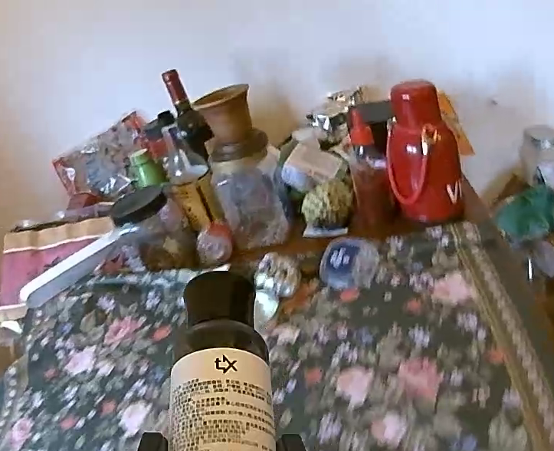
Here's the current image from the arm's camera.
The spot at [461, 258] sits 58.7 cm from the camera.
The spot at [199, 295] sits 13.7 cm from the camera.
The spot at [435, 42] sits 85.6 cm from the camera.
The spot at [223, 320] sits 12.9 cm from the camera.
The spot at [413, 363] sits 46.2 cm from the camera.
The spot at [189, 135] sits 77.5 cm from the camera.
